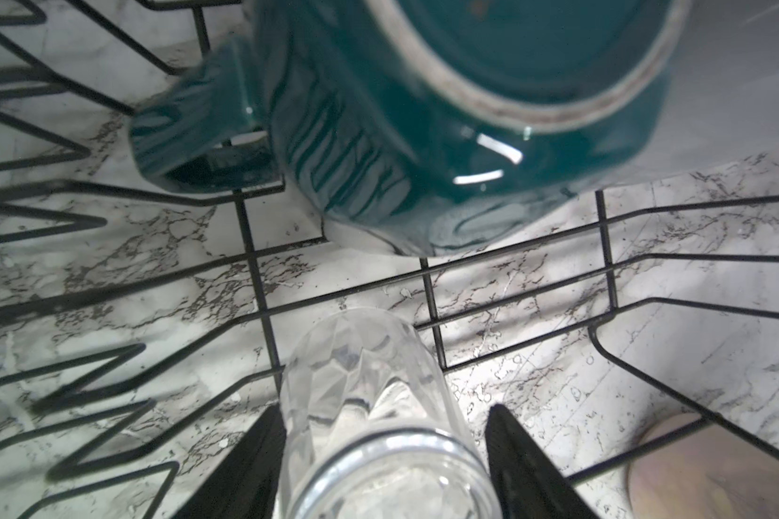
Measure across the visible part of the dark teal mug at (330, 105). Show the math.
Real size ≈ 9.8 cm
Opposite edges: (147, 105), (660, 105)
Size in pixels = 660 - 147 = 513 px
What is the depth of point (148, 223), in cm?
15.4
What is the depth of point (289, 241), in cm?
16.7
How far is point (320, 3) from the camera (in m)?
0.03
